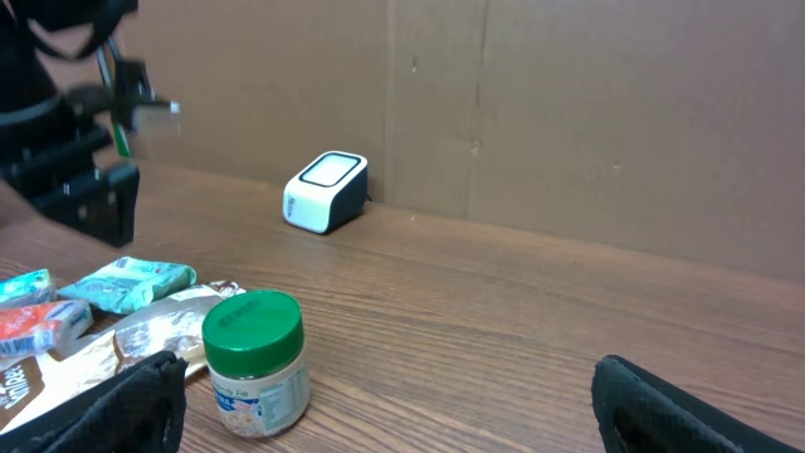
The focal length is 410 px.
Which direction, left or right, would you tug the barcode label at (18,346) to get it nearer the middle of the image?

right

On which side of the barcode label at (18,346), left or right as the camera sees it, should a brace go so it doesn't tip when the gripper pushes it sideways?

left

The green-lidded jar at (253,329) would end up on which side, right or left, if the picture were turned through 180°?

right

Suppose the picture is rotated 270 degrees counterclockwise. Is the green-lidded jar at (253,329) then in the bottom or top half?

top

